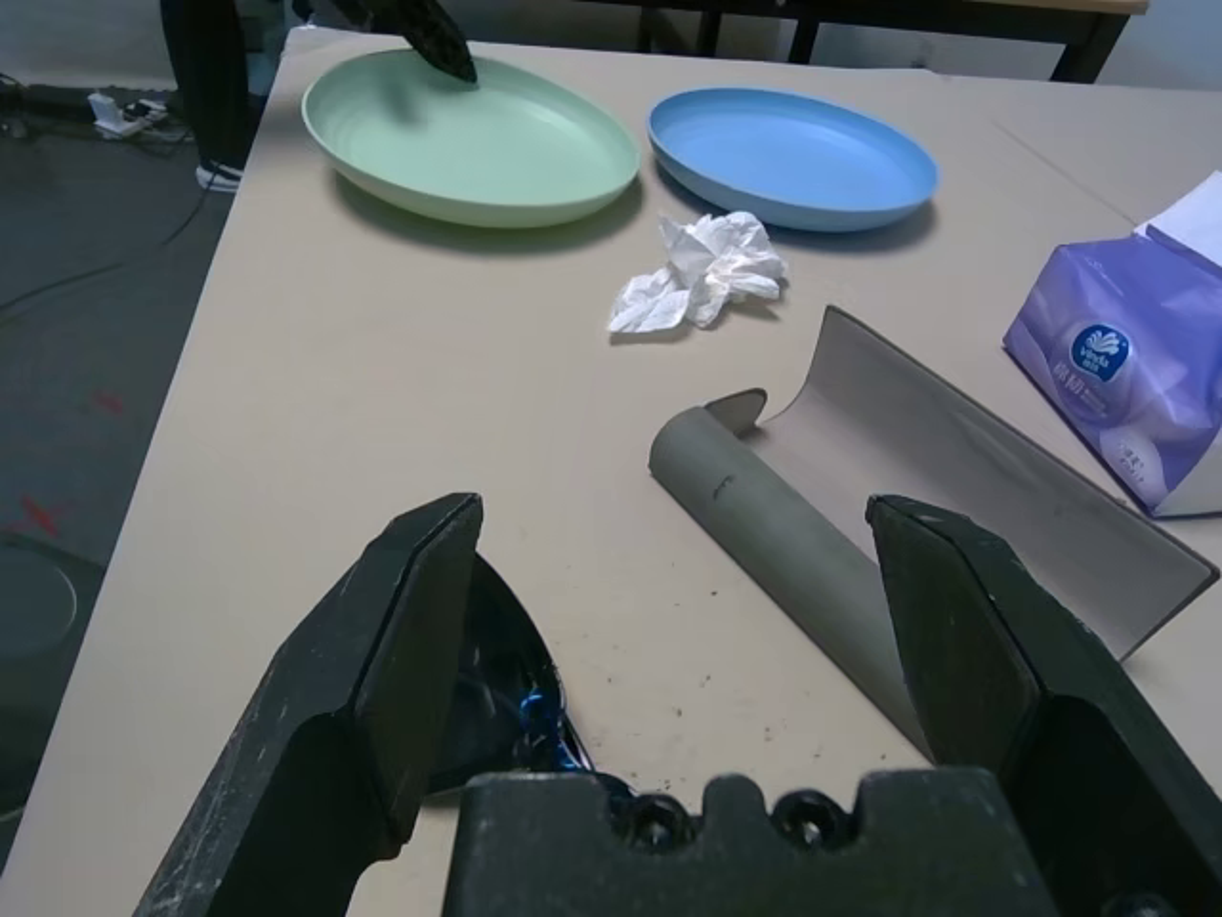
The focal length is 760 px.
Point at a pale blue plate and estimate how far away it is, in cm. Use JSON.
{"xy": [799, 161], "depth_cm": 50.5}
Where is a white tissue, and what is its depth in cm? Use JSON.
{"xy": [722, 262], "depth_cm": 36.4}
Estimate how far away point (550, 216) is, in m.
0.39
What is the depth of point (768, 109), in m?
0.55
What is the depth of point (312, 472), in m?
0.26
